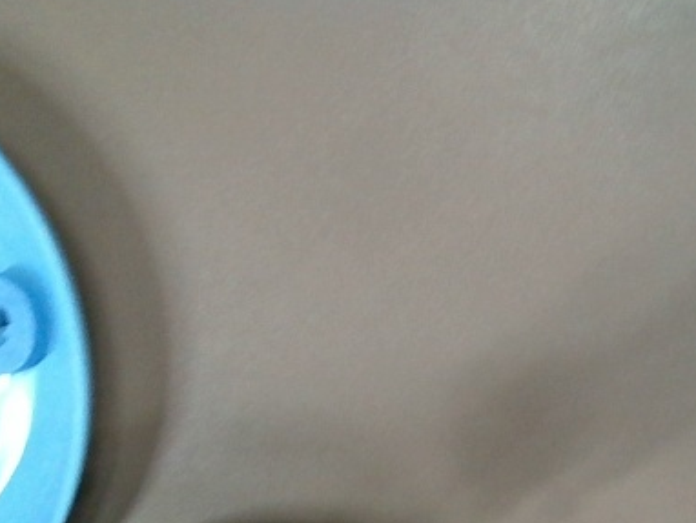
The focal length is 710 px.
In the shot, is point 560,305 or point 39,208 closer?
point 560,305

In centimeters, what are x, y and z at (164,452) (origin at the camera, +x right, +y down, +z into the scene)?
(-5.8, 6.2, 22.9)

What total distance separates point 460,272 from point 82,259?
117 millimetres

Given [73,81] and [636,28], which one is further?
[73,81]

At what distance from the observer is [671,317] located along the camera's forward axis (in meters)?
0.199

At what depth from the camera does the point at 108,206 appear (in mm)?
229

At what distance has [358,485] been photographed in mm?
219

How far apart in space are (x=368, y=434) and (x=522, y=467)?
0.160ft

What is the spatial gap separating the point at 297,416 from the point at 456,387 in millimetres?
51

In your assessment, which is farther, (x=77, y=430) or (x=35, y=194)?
(x=35, y=194)

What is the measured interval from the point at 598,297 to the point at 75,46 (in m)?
0.173

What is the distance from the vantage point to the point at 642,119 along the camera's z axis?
19.9cm

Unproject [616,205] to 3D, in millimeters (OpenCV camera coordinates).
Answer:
(79, -17, 201)

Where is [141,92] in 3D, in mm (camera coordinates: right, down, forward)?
(-61, -50, 225)

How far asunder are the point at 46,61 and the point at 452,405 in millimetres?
161

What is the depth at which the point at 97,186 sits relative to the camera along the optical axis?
229mm

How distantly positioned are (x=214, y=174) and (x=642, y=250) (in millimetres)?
130

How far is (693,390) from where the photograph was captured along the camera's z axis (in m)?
0.199

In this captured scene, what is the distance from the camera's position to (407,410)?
0.705 feet

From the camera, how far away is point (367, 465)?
0.218 metres

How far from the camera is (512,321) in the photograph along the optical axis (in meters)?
0.208
